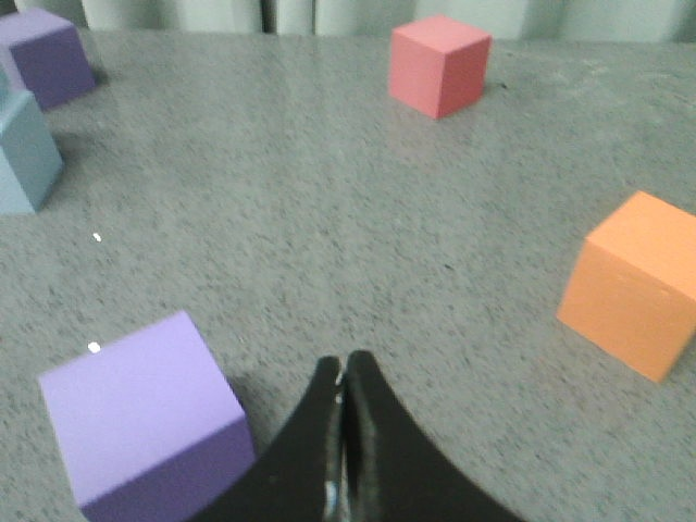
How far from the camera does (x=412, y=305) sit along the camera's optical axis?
1.046 ft

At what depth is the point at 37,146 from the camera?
15.03 inches

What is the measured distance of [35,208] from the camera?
37.5 centimetres

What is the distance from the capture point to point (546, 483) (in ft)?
0.800

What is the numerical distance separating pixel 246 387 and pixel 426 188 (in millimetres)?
205

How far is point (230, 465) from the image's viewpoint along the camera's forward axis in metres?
0.216

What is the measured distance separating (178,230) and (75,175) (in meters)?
0.109

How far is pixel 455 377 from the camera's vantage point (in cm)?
28.3

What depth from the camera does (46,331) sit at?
0.992 feet

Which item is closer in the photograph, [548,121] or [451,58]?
[451,58]

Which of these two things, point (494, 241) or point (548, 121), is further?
point (548, 121)

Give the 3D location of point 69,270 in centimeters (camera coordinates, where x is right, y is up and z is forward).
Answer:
(-17.2, -1.4, 33.6)

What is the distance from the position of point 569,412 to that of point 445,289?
96 mm

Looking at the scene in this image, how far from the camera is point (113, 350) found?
0.722 ft

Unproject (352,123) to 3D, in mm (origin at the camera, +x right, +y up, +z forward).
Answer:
(7, 109, 468)

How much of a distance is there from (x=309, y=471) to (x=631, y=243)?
0.249 meters

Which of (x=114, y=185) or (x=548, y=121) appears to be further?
(x=548, y=121)

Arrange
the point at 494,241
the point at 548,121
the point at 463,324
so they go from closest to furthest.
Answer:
1. the point at 463,324
2. the point at 494,241
3. the point at 548,121

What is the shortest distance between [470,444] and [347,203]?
0.190 meters

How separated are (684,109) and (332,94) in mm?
324

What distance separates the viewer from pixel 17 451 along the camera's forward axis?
0.252 metres

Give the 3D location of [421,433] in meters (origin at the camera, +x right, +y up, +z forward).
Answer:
(0.012, -0.028, 0.083)

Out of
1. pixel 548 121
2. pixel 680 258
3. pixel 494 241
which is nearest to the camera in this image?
pixel 680 258
